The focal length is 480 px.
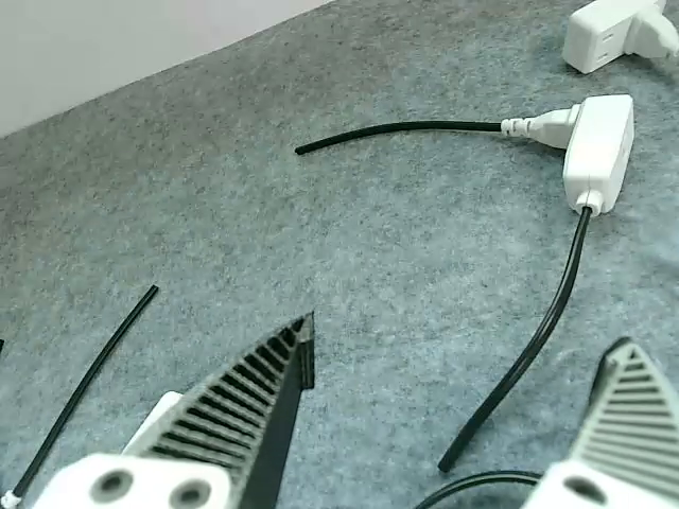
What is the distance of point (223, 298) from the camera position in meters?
0.26

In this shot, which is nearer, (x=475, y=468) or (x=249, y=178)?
(x=475, y=468)

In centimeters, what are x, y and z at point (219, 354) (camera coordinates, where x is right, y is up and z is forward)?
(-5.7, -5.3, 24.4)

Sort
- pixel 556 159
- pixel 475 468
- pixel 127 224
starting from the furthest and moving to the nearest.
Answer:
pixel 127 224
pixel 556 159
pixel 475 468

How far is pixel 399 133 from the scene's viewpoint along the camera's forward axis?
0.945ft

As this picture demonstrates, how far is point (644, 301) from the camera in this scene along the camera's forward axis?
7.71 inches

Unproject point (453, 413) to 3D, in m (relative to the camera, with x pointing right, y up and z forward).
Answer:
(0.050, -0.067, 0.199)

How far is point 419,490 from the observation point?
188 millimetres

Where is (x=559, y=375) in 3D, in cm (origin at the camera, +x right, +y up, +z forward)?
(9.1, -5.0, 19.3)

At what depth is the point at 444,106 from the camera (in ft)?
0.95

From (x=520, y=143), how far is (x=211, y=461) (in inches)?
9.04

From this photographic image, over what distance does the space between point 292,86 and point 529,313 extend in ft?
0.73

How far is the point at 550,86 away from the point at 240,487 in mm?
271

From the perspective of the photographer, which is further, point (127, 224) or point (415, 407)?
point (127, 224)

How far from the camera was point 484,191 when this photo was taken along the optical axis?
0.808ft

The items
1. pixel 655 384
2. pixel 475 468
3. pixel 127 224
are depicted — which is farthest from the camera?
pixel 127 224

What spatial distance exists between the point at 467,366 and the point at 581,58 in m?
0.18

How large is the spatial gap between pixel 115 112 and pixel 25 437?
0.807 ft

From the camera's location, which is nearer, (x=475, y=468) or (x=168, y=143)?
(x=475, y=468)

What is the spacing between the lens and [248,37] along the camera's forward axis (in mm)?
402

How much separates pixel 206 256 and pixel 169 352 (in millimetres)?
57

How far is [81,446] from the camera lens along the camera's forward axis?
0.24 meters

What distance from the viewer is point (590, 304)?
0.20 m
